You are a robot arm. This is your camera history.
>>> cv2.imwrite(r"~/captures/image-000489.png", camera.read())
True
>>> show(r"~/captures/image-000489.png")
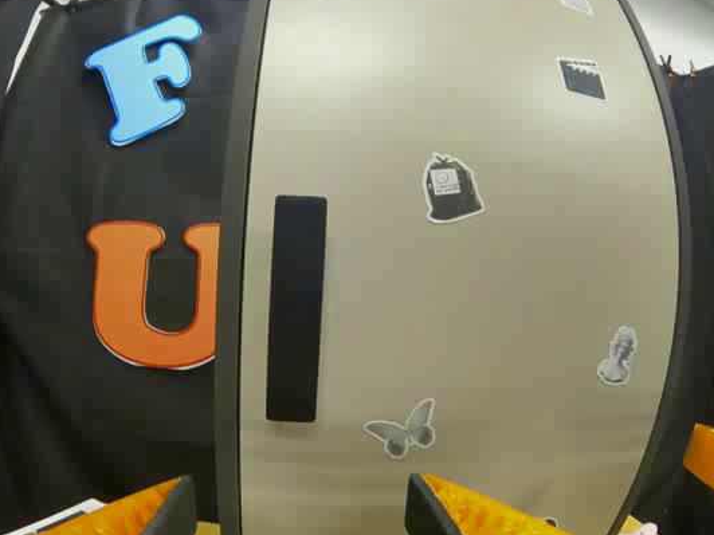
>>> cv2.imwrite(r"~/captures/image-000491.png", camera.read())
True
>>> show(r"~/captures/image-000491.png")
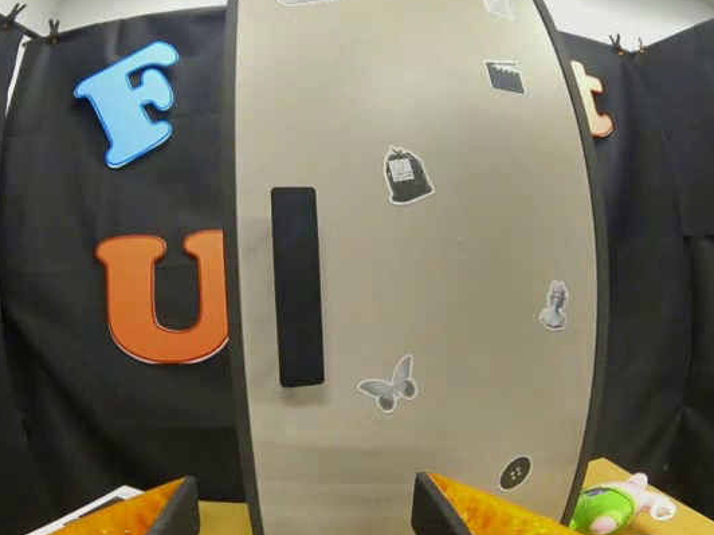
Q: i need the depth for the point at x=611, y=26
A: Roughly 98.5 cm from the viewpoint.
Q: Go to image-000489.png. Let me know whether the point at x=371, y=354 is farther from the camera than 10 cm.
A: yes
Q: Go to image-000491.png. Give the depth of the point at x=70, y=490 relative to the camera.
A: I'd say 68.8 cm.
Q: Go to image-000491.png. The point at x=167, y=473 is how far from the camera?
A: Close to 72.4 cm.
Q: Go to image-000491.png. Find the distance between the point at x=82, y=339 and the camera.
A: 73.1 cm.
